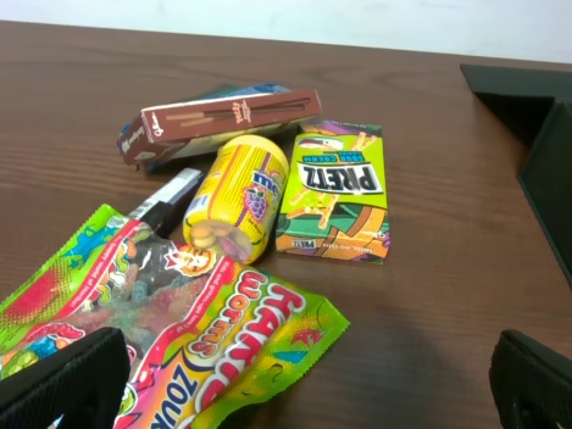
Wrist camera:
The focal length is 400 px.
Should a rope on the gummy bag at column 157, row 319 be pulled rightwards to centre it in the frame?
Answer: yes
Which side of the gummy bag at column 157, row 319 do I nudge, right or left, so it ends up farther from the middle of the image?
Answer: right
